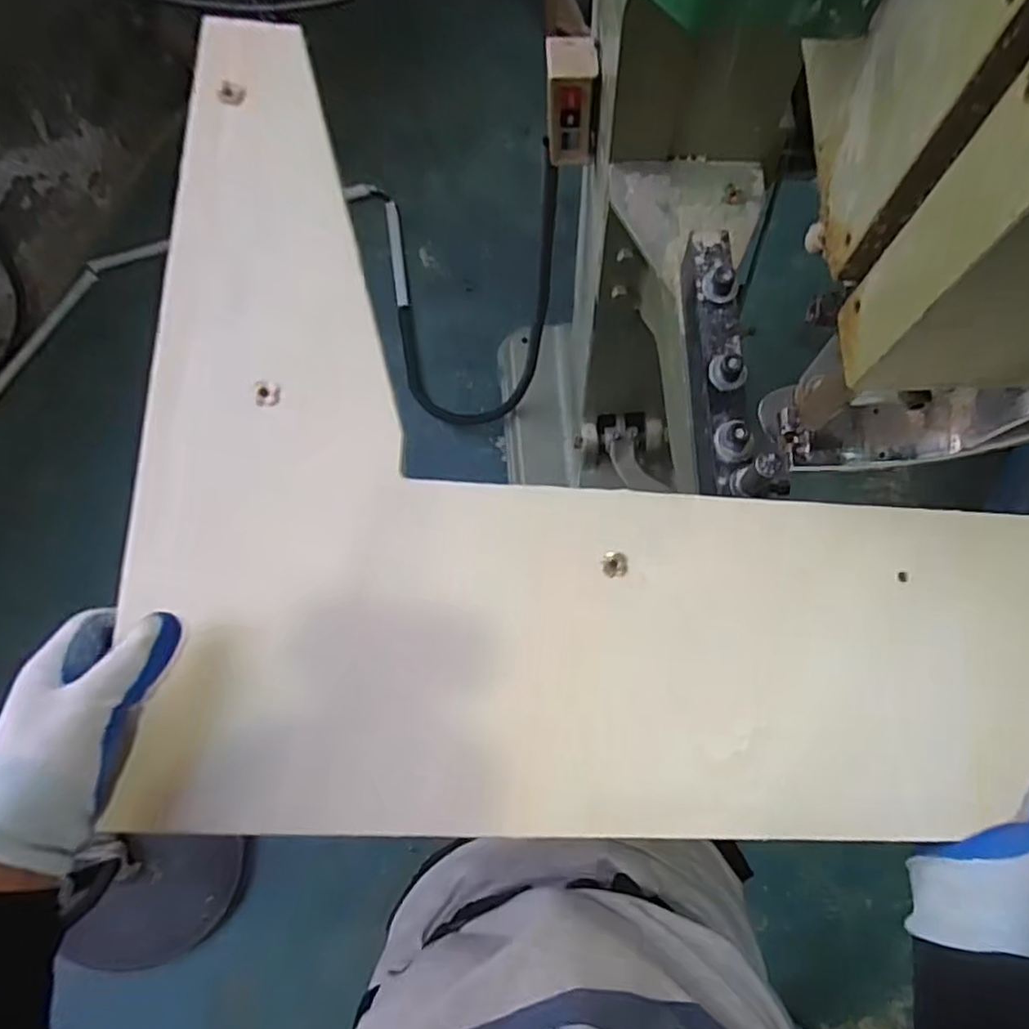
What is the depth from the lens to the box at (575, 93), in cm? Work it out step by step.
Edges: (572, 35), (572, 166)
True size across the view ≈ 13.6 cm
Apparent size = 166 - 35 = 131 px
Focal length ≈ 640 px
Distance = focal length · true size / apparent size = 640 · 13.6 / 131 = 66.4 cm
